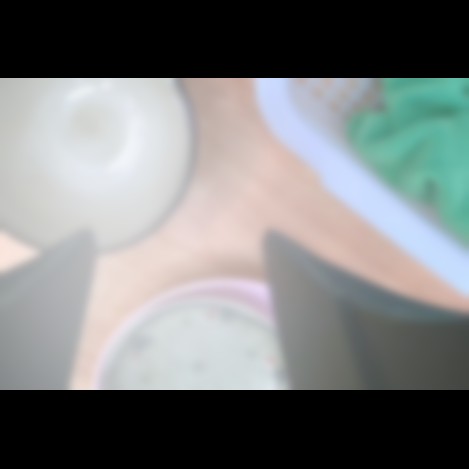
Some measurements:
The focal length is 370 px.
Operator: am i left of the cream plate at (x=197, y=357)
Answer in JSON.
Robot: {"value": true}
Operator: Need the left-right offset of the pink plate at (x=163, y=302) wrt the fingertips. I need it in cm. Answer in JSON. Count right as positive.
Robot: {"right_cm": -1.2}
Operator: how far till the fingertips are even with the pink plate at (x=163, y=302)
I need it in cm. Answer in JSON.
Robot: {"value_cm": 2.9}
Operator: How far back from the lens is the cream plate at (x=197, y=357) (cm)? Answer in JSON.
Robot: {"value_cm": 30.4}
